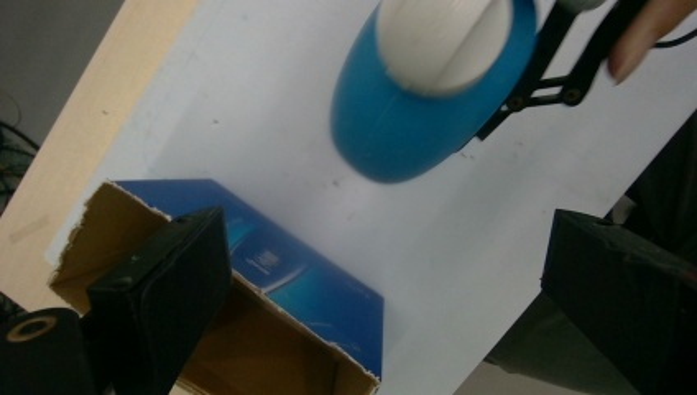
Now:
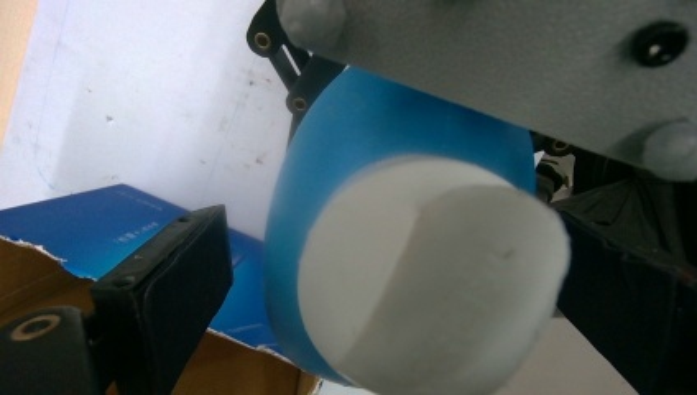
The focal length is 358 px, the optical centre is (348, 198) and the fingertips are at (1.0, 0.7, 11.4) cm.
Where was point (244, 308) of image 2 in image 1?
[318, 308]
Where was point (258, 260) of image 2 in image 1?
[325, 276]
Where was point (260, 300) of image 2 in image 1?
[330, 306]
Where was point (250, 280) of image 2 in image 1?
[319, 289]
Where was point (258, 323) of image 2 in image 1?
[329, 323]
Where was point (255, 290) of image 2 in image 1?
[322, 296]
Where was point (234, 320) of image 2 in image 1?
[310, 315]
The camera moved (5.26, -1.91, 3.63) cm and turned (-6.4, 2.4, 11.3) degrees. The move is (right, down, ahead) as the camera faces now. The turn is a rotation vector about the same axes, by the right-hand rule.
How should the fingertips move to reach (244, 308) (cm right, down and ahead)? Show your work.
Match in image 1: (318, 308)
Lens distortion: small
Corrected for the turn = (318, 308) rotated by (6.4, -2.4, -11.3) degrees = (322, 271)
Parallax in x = 322 - 244 = 78 px
Pixels from centre = 322 - 348 = -26 px
Depth = (focal length · move right - pixels from centre · move ahead) / parallax = (358 · 5.26 - (-26) · 3.63) / 78 = (1883.08 - (-94.38)) / 78 = 1977.46 / 78 = 25.4 cm
Right of the camera ≈ -7.5 cm
Down from the camera ≈ 7.8 cm
Offset = (right, down, depth) - fingertips = (-7.5, 7.8, 25.4) - (1.0, 0.7, 11.4) = (-8.5, 7.1, 14.0) cm
Between the fingers? no
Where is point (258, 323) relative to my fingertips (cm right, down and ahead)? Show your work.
Match in image 1: (329, 323)
Lens distortion: small
Corrected for the turn = (329, 323) rotated by (6.4, -2.4, -11.3) degrees = (335, 283)
Parallax in x = 335 - 258 = 77 px
Pixels from centre = 335 - 348 = -13 px
Depth = (focal length · move right - pixels from centre · move ahead) / parallax = (358 · 5.26 - (-13) · 3.63) / 77 = (1883.08 - (-47.19)) / 77 = 1930.27 / 77 = 25.1 cm
Right of the camera = (x - centre x) · depth / focal length = (258 - 348) · 25.1 / 358 = -6.3 cm
Down from the camera = (y - centre y) · depth / focal length = (323 - 198) · 25.1 / 358 = 8.8 cm
Offset = (right, down, depth) - fingertips = (-6.3, 8.8, 25.1) - (1.0, 0.7, 11.4) = (-7.3, 8.1, 13.7) cm
Between the fingers? no
